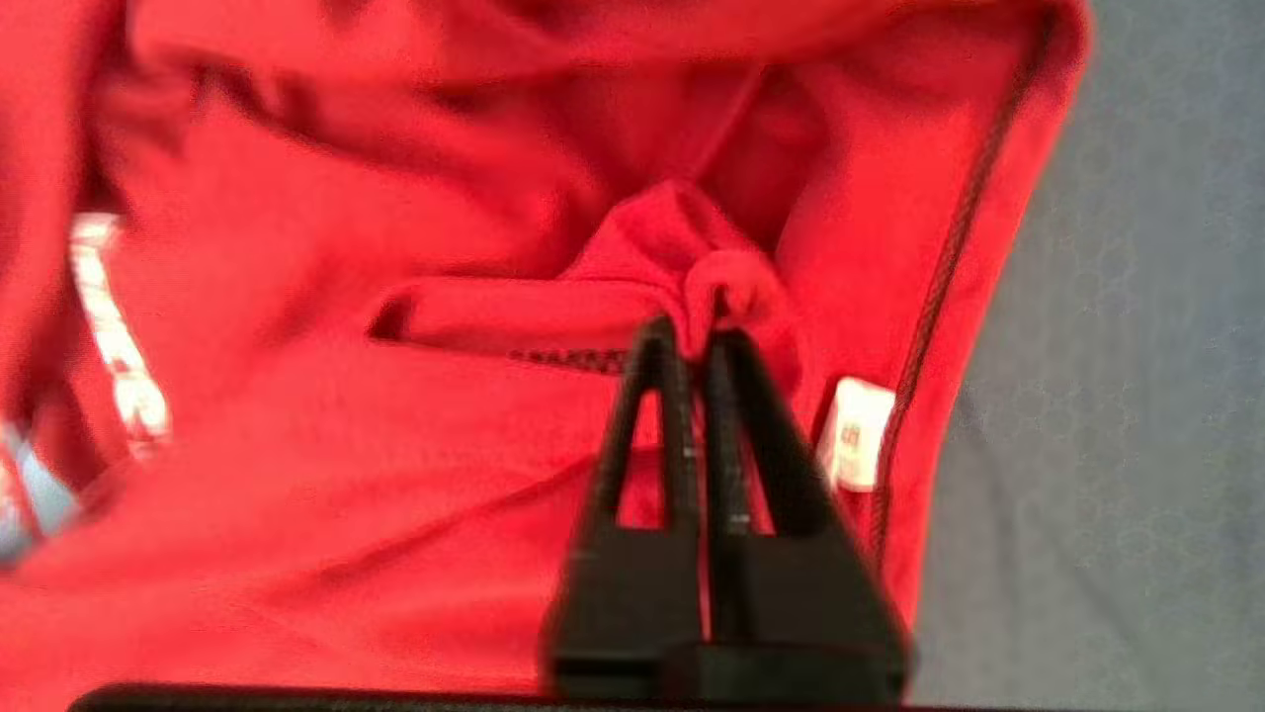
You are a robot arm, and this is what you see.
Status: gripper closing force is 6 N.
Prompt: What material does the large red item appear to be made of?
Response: It appears to be made of soft fabric.

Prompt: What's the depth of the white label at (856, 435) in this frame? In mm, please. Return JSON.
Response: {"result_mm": 150}

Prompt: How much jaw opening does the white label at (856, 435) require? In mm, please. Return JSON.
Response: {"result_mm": 14}

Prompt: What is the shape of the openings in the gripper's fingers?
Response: Roughly triangular and elongated

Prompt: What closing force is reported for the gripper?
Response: 6 N

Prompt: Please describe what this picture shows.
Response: A black two-fingered gripper is pinching a fold of a red garment with dark stitching, which lies on a grey surface.

